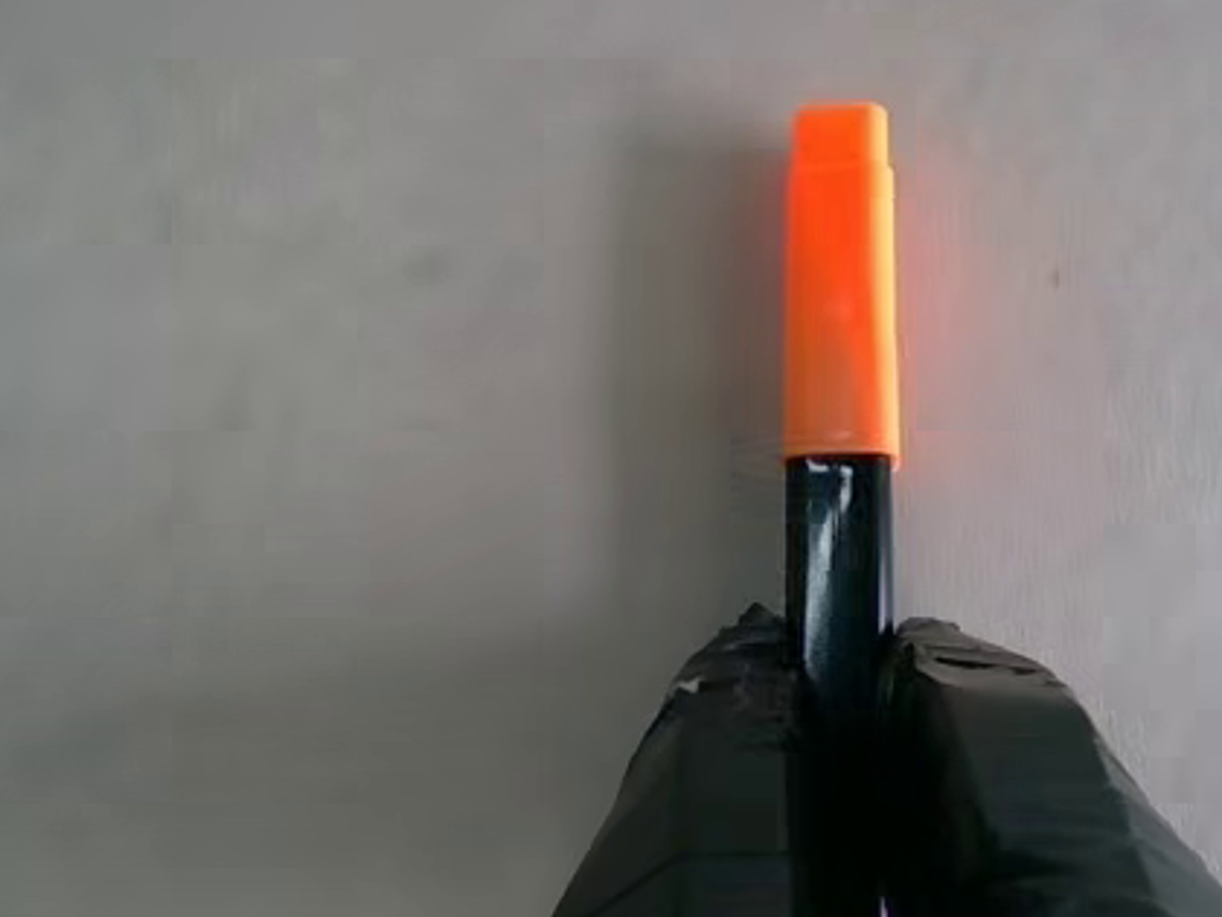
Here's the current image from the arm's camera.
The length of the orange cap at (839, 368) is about 3.2 centimeters.
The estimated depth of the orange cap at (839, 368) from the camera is 10.2 centimeters.
